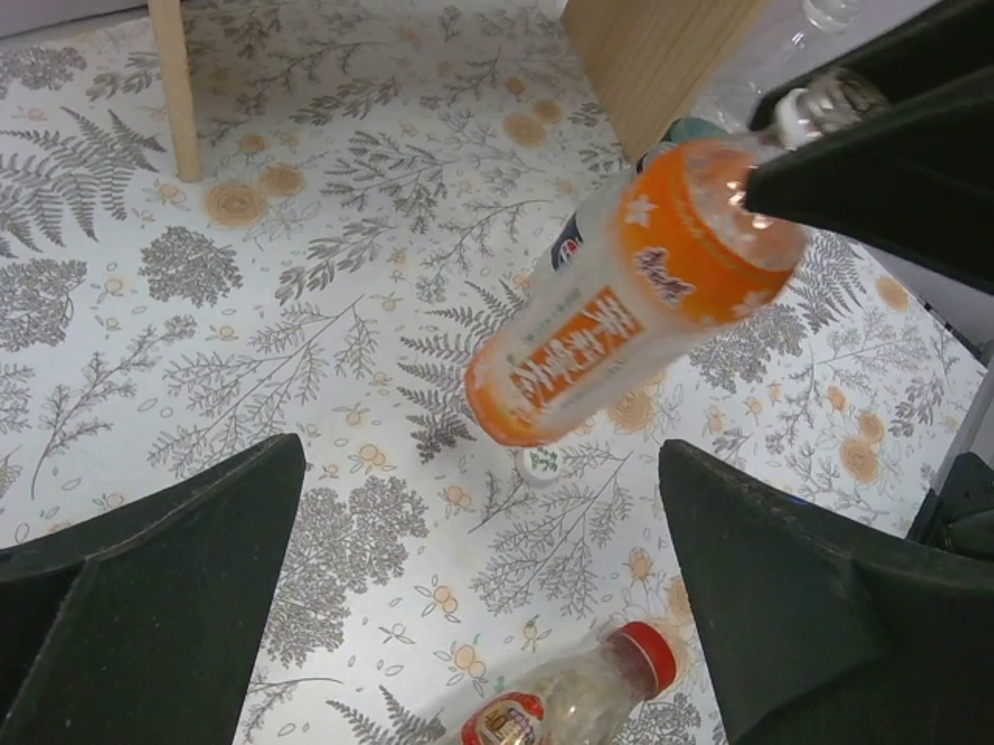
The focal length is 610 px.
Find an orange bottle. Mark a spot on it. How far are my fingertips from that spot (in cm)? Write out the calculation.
Where the fingertips would meet: at (479, 452), depth ≈ 14.9 cm
Orange bottle: at (677, 264), depth ≈ 19.3 cm
Ahead = object depth − fingertip depth = 19.3 − 14.9 = 4.4 cm
Right of the fingertips ≈ 6.3 cm
Down from the fingertips ≈ -5.4 cm
Total distance = √(ahead² + right² + down²) = √(4.4² + 6.3² + (-5.4)²) = 9.4 cm
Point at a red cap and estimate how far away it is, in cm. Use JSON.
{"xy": [654, 644], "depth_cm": 34.6}
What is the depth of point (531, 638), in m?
0.363
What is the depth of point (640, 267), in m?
0.201
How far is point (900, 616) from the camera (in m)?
0.063
